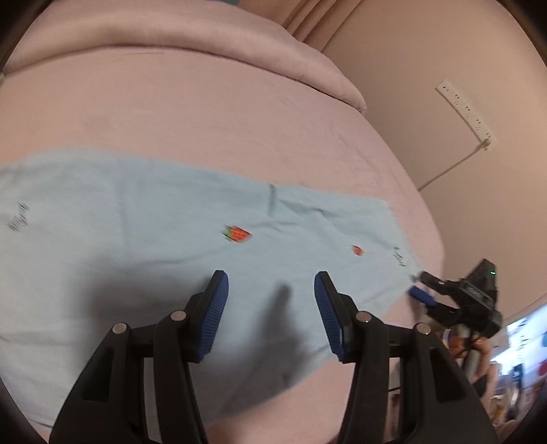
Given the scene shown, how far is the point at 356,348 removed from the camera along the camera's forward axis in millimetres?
63

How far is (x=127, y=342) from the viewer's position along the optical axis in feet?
0.17

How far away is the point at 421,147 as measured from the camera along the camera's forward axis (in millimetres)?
866

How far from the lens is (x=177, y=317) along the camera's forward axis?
0.223 ft

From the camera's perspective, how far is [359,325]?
68mm

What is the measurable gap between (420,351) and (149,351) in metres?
0.10

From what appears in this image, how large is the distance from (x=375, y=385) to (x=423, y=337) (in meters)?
0.03

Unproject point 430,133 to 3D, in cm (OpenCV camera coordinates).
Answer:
(82.4, -47.8, 80.3)

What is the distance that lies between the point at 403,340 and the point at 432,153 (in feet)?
3.84

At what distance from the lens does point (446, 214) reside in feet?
2.70

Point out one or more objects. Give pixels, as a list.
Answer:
- power strip (465,113)
- rolled pink duvet (171,44)
- pink bed (205,120)

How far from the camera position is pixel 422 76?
0.72 m

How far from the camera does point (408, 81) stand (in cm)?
80.1

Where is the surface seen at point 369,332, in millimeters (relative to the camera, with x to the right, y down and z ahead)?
(34, 38, 63)
